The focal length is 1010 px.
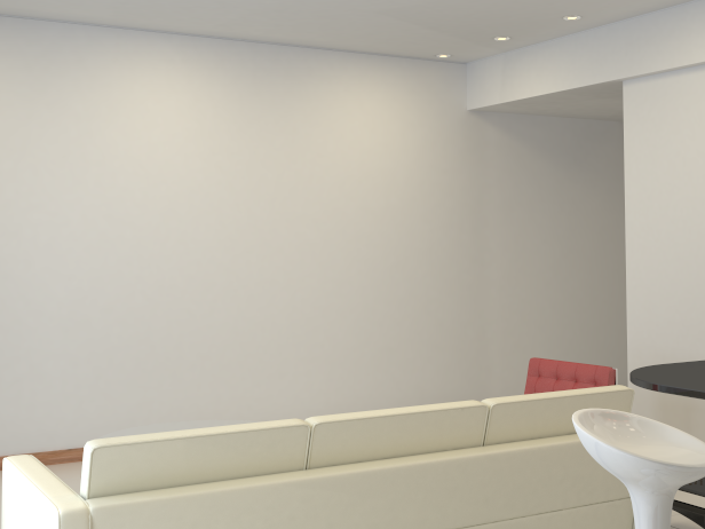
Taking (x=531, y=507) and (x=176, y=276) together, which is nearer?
(x=531, y=507)

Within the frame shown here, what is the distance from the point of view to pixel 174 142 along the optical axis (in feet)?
25.7

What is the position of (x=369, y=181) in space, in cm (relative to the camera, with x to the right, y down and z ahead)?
(14, -71, 863)

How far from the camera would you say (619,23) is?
7324mm

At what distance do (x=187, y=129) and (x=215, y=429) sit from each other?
4.68m

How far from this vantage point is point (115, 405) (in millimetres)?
7650

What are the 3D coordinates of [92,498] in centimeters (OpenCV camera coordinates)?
(-83, 75, 336)

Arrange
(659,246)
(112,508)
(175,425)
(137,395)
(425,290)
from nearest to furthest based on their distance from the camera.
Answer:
(112,508) → (175,425) → (659,246) → (137,395) → (425,290)

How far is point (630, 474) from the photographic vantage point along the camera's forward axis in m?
2.99

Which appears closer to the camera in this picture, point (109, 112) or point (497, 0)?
point (497, 0)

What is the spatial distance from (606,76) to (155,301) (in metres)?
3.80

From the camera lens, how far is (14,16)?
286 inches

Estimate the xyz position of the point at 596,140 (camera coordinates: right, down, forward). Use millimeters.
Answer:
(2409, -1222, 9831)

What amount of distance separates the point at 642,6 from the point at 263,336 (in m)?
3.84

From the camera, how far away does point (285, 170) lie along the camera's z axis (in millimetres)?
8258

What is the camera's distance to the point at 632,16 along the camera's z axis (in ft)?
23.6

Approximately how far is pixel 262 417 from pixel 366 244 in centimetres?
167

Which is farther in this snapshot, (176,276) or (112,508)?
(176,276)

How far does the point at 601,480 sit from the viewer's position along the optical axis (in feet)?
14.1

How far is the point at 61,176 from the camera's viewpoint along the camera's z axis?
24.4 feet

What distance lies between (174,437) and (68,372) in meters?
4.30

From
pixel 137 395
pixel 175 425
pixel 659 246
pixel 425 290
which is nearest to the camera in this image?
pixel 175 425

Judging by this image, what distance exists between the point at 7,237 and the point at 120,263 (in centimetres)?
82
